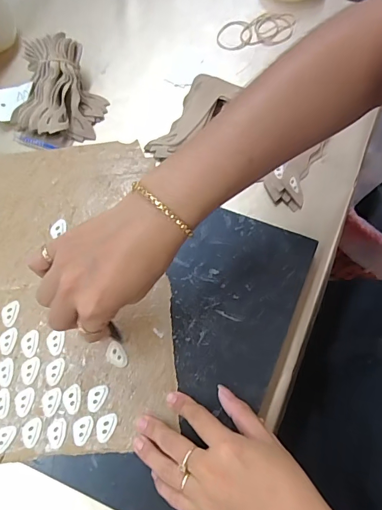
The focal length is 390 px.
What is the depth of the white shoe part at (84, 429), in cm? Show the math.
Edges: (87, 415), (78, 446)
Physical size ≈ 2.9 cm
Size in the image = √((87 − 78)² + (446 − 415)²) = 32 px
Distance = focal length × physical size / size in the image = 390 × 2.9 / 32 = 35.3 cm
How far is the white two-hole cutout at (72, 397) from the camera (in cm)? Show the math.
Edges: (72, 384), (72, 415)
Physical size ≈ 2.8 cm
Size in the image = 415 − 384 = 31 px
Distance = focal length × physical size / size in the image = 390 × 2.8 / 31 = 35.2 cm
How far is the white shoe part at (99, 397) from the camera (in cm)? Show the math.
Edges: (102, 385), (90, 412)
Physical size ≈ 2.7 cm
Size in the image = √((102 − 90)² + (412 − 385)²) = 30 px
Distance = focal length × physical size / size in the image = 390 × 2.7 / 30 = 35.1 cm
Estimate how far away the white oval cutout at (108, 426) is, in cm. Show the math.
Edges: (112, 413), (100, 443)
Physical size ≈ 2.9 cm
Size in the image = √((112 − 100)² + (443 − 413)²) = 32 px
Distance = focal length × physical size / size in the image = 390 × 2.9 / 32 = 35.3 cm
